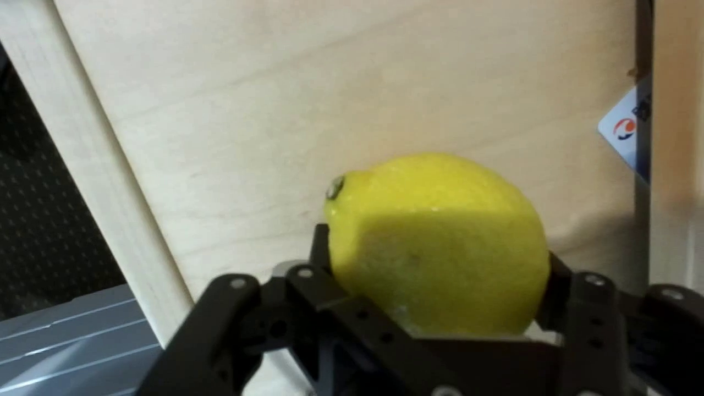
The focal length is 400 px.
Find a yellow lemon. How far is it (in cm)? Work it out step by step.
Pixel: (438, 245)
Endpoints: (329, 244), (546, 244)
Apparent size = 546 - 329 = 217 px
Actual size ≈ 7.1 cm
Depth = focal length * actual size / apparent size = 400 * 7.1 / 217 = 13.1 cm
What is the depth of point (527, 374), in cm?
8.7
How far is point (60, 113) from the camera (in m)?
0.136
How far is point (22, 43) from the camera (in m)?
0.126
